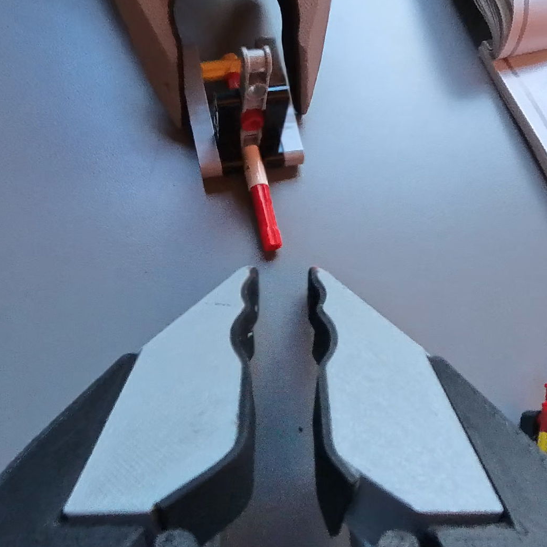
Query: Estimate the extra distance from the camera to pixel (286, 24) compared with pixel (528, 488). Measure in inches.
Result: 4.0 inches
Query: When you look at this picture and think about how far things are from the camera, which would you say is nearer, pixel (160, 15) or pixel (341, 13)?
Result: Pixel (160, 15)
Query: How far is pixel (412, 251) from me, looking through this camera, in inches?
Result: 6.5 inches
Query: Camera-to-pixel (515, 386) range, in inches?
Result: 5.9 inches
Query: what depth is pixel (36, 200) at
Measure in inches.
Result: 6.4 inches
